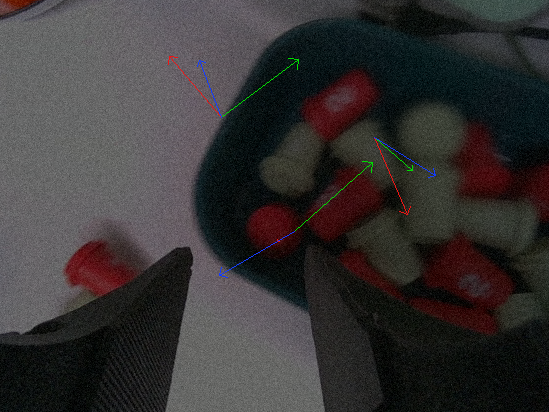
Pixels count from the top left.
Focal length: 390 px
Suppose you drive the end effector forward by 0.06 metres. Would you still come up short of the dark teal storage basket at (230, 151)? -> Yes
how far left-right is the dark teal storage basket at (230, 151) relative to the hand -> Left 0.005 metres
